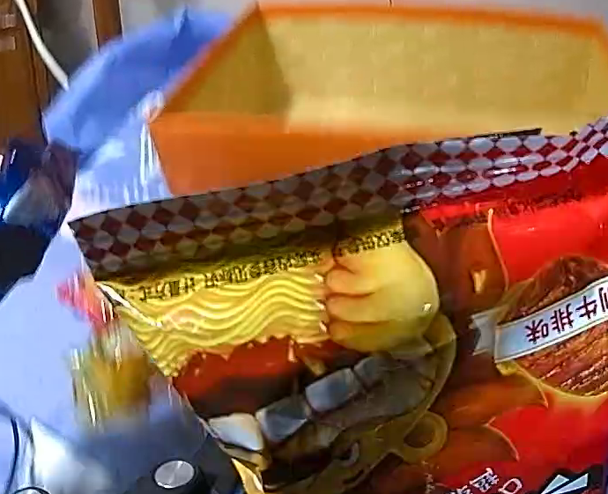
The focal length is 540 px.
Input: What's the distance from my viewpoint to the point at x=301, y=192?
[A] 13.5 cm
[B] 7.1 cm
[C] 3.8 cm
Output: B
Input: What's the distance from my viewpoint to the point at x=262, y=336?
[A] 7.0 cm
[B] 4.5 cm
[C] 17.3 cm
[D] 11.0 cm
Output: A
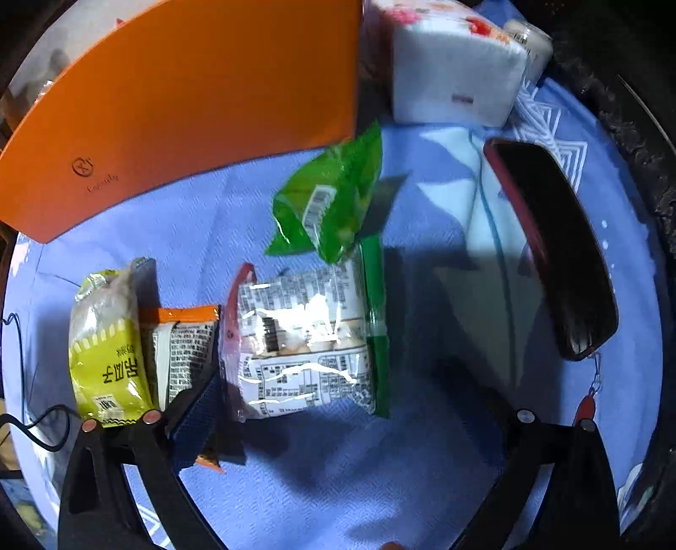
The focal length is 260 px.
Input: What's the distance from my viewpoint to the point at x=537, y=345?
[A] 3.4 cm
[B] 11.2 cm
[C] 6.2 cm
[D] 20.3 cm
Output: B
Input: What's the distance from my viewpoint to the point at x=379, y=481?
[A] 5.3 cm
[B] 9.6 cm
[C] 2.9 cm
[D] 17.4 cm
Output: B
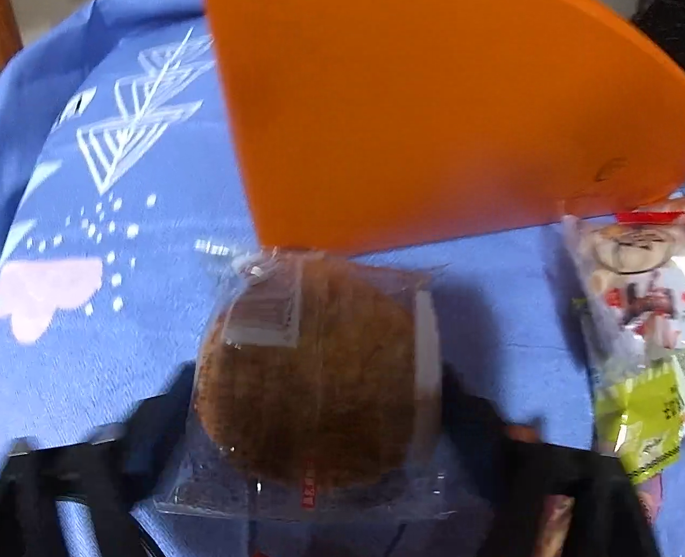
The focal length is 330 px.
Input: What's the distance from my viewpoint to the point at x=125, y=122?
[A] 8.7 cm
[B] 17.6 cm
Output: B
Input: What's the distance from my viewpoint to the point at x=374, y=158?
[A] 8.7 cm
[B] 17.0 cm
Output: A
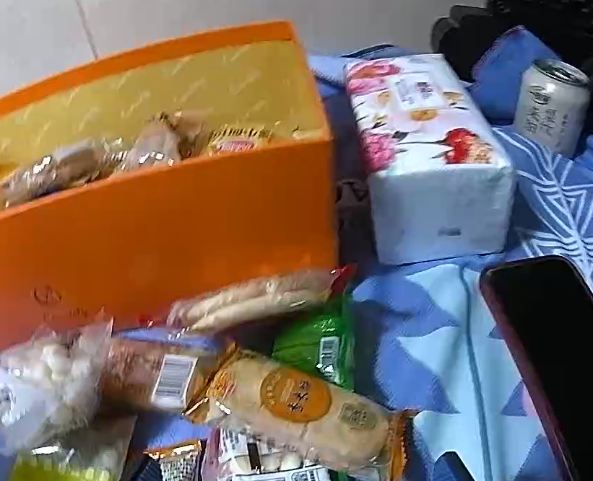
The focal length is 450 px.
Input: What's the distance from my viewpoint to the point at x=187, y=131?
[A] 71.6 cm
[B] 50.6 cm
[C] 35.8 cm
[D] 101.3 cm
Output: C
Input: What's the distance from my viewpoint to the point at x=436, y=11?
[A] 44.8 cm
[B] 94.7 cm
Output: A
